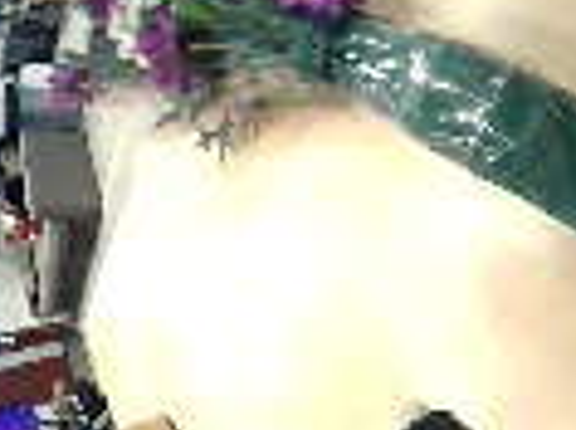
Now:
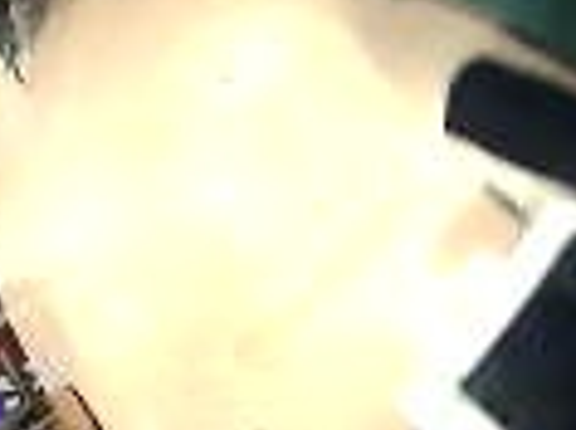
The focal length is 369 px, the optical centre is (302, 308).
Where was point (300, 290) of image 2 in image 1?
[443, 361]
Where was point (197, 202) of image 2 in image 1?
[384, 307]
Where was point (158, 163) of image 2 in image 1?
[357, 279]
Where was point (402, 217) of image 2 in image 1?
[503, 331]
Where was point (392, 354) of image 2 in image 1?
[490, 396]
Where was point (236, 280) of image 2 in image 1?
[401, 353]
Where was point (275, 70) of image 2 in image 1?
[450, 253]
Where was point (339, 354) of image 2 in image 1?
[459, 397]
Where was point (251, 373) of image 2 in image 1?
[394, 410]
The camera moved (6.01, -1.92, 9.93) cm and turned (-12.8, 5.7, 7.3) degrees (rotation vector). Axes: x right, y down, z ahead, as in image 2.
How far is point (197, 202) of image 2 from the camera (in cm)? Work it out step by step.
Match in image 1: (384, 307)
Lens distortion: small
Without the rotation = (384, 307) rotated by (12.8, -5.7, -7.3) degrees = (342, 216)
Parallax in x = 342 − 197 = 145 px
Pixels from centre = 342 − 302 = 40 px
Depth = (focal length × move right − pixels from centre × move ahead) ÷ parallax = (369 × 6.01 − 40 × 9.93) ÷ 145 = (2217.69 − 397.2) ÷ 145 = 1820.49 ÷ 145 = 12.6 cm
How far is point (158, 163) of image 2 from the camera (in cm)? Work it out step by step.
Match in image 1: (357, 279)
Lens distortion: too large to triangulate
Estimated depth ≈ 12.7 cm
